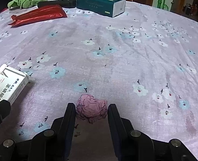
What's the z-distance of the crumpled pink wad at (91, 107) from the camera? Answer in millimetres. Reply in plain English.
Along the camera's viewing axis, the crumpled pink wad at (91, 107) is 117 mm out.
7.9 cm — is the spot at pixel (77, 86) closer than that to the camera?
no
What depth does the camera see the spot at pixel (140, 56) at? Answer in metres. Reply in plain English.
The spot at pixel (140, 56) sits 0.254 m from the camera.
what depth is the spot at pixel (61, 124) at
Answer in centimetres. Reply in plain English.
The spot at pixel (61, 124) sits 8.7 cm from the camera.
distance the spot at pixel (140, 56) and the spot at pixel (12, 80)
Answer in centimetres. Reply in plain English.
The actual distance between the spot at pixel (140, 56) and the spot at pixel (12, 80) is close to 22.2 cm.
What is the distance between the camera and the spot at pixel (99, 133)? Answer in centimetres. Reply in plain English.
The spot at pixel (99, 133) sits 15.0 cm from the camera.
